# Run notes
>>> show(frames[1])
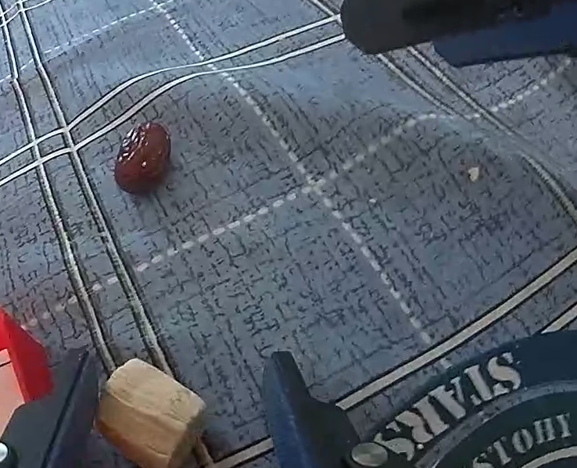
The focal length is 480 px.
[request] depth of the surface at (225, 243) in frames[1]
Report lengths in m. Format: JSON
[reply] {"value_m": 0.158}
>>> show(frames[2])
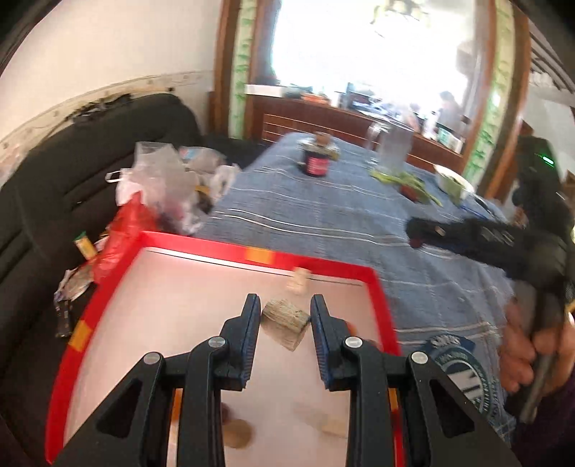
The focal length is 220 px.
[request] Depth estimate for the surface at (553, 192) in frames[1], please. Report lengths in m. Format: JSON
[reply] {"value_m": 0.159}
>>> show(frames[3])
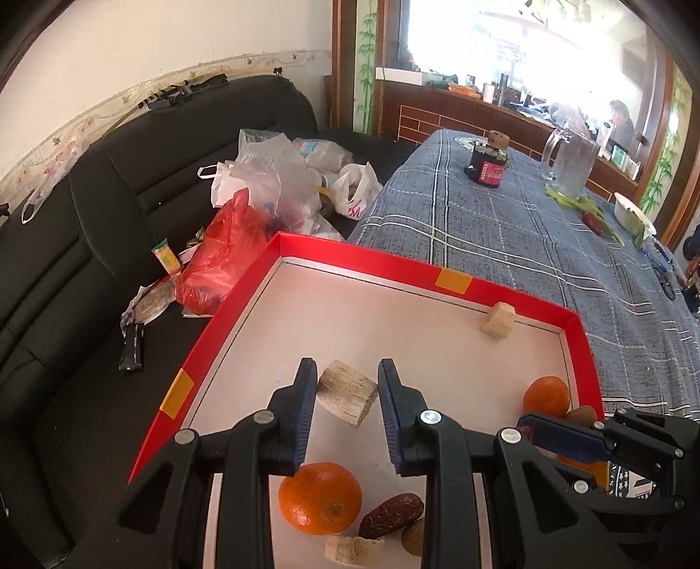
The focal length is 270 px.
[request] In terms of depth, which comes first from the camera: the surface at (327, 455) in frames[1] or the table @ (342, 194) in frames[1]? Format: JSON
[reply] {"value": "surface at (327, 455) in frames[1]"}
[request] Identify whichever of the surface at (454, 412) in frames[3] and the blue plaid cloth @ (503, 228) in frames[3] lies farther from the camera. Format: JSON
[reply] {"value": "blue plaid cloth @ (503, 228) in frames[3]"}
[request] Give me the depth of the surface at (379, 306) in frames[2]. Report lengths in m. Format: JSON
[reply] {"value_m": 0.199}
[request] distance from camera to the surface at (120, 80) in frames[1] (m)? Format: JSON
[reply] {"value_m": 0.201}
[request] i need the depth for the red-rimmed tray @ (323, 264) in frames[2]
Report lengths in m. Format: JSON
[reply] {"value_m": 0.220}
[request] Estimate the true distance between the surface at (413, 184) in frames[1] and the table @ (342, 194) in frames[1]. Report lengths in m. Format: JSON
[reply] {"value_m": 0.025}
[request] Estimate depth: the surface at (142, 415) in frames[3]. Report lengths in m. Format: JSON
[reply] {"value_m": 0.409}
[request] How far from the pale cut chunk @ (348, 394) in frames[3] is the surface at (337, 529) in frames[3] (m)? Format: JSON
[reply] {"value_m": 0.061}
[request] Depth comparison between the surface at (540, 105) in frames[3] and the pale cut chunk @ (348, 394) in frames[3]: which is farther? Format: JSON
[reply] {"value": "surface at (540, 105) in frames[3]"}
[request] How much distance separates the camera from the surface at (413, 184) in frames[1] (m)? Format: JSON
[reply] {"value_m": 0.165}
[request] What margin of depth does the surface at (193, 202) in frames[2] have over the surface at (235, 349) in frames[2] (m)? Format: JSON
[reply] {"value_m": 0.622}
